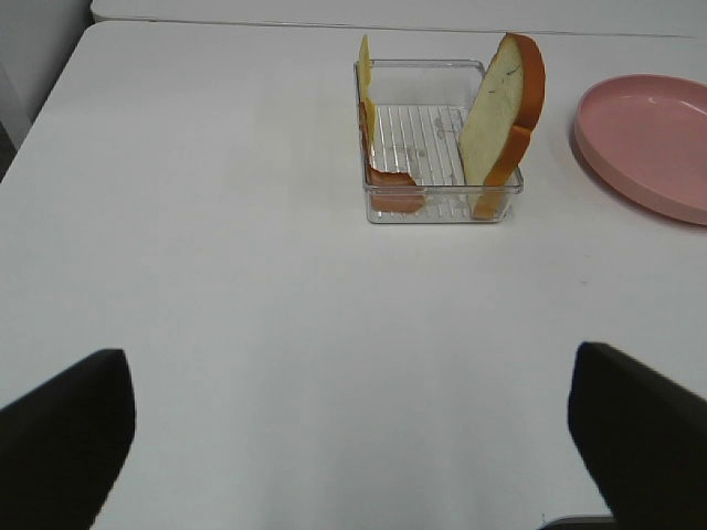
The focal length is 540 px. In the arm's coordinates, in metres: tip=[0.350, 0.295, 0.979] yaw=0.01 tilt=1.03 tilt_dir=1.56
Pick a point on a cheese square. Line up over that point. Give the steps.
Cheese square: at (363, 66)
Where the gripper would land: below the image
Offset right in the image ≈ 0.025 m
Offset up in the image ≈ 0.402 m
Image right, in the arm's axes = (cos(yaw), sin(yaw)) = (cos(0.01), sin(0.01)) = (1.000, 0.010)
Image up, in the arm's axes = (-sin(yaw), cos(yaw)) = (-0.010, 1.000)
Move = offset right × image right + offset up × image up = 0.025 × (1.000, 0.010) + 0.402 × (-0.010, 1.000) = (0.021, 0.402) m
New position = tip + move = (0.350, 0.295) + (0.021, 0.402) = (0.371, 0.697) m
Length of the move = √(0.021² + 0.402²) = 0.403 m
Lined up before the move (within 0.02 m)? 0.403 ≥ 0.02, so no
